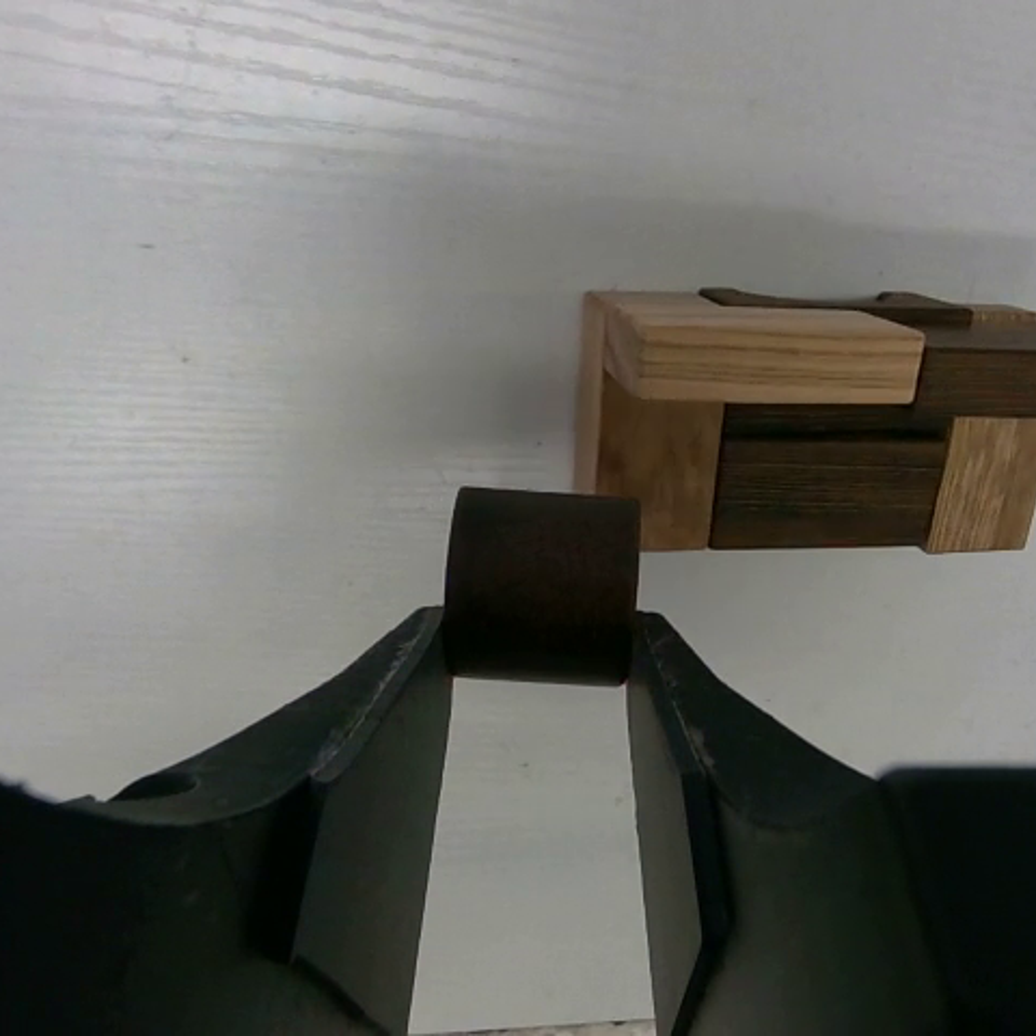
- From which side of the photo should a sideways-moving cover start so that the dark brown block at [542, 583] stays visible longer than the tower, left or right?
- Right
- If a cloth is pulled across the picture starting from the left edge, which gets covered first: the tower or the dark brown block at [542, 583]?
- The dark brown block
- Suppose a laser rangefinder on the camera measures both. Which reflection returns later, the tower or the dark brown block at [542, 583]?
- The tower
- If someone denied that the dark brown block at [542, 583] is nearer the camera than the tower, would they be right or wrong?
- Wrong
